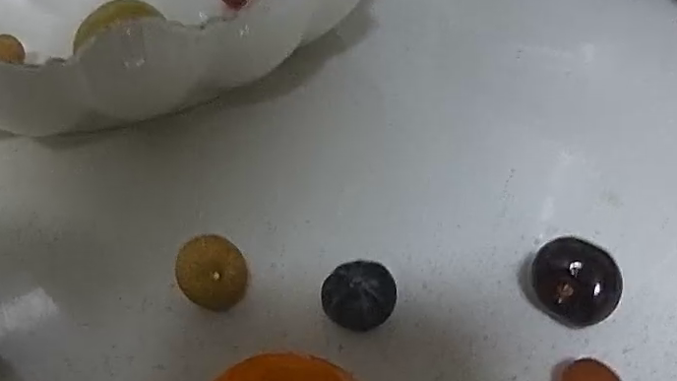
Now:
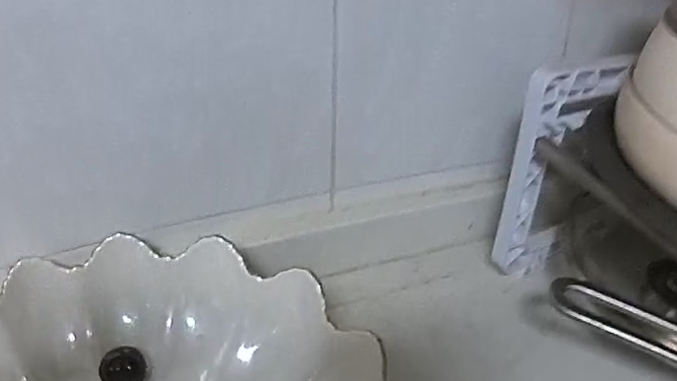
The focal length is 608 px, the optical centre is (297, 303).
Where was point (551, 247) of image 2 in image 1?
out of view
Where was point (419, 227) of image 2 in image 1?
out of view
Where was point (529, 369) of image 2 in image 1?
out of view
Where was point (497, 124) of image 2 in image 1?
out of view
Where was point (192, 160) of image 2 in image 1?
out of view
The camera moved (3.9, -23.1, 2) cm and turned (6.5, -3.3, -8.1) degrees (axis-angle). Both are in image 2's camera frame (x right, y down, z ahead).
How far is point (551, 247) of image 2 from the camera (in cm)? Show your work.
In image 1: out of view, so can't triangulate
Estimated depth: about 44.4 cm
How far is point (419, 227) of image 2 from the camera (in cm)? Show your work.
In image 1: out of view, so can't triangulate
Estimated depth: about 45.3 cm
